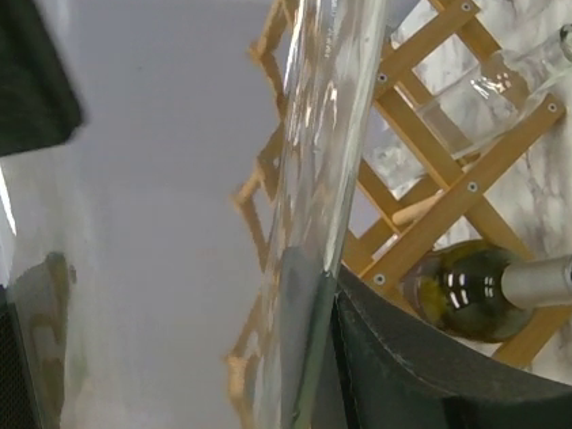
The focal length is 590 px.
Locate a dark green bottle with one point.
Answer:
[478, 289]

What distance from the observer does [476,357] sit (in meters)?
0.087

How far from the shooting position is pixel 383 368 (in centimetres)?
8.1

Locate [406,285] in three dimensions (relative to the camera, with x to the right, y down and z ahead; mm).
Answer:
(85, 51, 444)

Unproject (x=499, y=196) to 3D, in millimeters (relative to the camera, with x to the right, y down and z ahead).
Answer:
(191, -17, 563)

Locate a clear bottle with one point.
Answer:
(515,76)

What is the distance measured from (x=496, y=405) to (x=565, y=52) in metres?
0.399

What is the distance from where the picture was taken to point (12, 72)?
53 millimetres

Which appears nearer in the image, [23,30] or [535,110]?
[23,30]

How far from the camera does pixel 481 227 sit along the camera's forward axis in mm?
453

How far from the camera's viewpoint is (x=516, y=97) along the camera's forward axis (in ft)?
1.448

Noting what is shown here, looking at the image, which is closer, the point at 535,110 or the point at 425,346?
the point at 425,346

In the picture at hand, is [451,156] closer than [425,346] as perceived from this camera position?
No

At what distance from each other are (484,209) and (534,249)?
8.5 cm

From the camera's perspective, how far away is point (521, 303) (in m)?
0.389

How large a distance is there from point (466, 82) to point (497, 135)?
4.7 cm

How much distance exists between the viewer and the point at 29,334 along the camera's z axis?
0.099m

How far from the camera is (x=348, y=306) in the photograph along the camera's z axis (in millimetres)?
106

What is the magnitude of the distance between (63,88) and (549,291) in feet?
1.154
